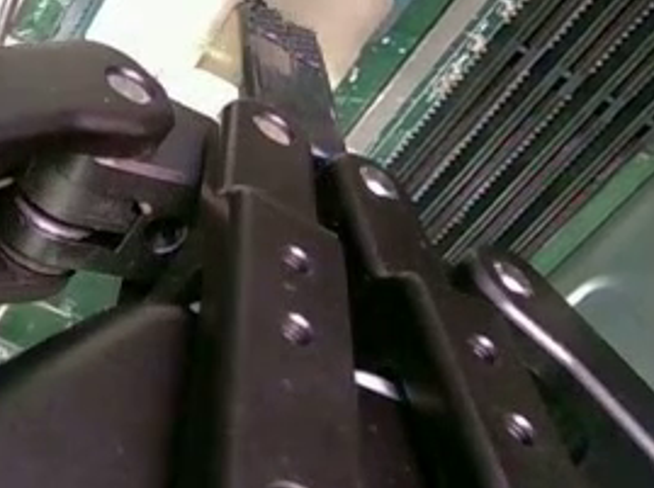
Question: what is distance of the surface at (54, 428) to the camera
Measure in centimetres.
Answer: 6.9 cm

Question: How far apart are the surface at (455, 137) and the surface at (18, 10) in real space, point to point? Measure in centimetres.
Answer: 8.5 cm

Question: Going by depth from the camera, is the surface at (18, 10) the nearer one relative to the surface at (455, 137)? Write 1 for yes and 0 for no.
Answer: 1

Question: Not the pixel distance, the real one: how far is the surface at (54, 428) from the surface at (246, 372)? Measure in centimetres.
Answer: 1.6 cm

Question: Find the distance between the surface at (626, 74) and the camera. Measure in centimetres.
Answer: 18.2 cm

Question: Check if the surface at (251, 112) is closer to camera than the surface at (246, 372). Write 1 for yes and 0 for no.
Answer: 0

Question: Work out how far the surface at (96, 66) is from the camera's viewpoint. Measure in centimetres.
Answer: 11.0 cm

